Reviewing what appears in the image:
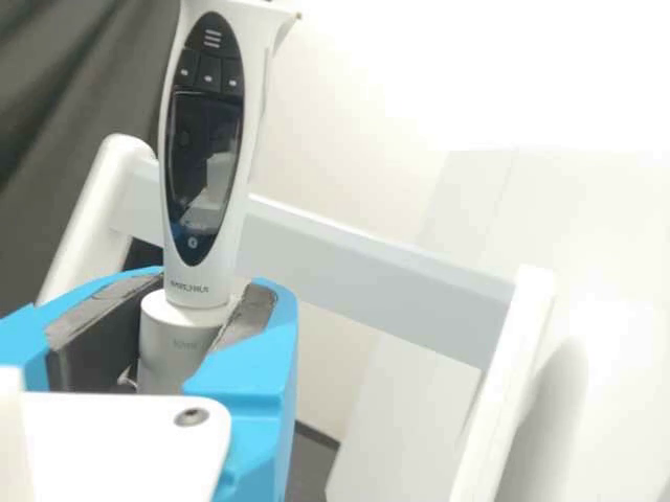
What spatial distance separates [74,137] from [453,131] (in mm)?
811

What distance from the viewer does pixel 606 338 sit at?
9.70 inches

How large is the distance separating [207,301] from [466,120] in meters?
0.999

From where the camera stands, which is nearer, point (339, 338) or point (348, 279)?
point (348, 279)

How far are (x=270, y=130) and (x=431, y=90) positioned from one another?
0.413 m

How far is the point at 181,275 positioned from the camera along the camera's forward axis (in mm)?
114

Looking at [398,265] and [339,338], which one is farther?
[339,338]

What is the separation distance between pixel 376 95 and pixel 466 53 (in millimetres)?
215

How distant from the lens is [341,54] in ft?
3.619

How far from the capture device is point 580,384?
0.835ft

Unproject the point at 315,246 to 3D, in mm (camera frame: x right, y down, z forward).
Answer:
(-14, -3, 270)

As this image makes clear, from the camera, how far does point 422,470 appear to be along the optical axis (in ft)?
1.207

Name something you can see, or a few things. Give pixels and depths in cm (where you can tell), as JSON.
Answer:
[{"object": "stand", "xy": [365, 276], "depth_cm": 26.2}, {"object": "pipette", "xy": [209, 135]}, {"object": "screen", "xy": [202, 162]}]

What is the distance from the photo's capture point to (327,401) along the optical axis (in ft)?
3.776

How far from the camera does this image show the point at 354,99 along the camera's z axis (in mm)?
1099

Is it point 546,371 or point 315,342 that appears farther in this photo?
point 315,342

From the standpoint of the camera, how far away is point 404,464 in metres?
0.397

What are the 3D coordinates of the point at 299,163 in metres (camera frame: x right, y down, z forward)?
(-0.099, -0.220, 1.146)
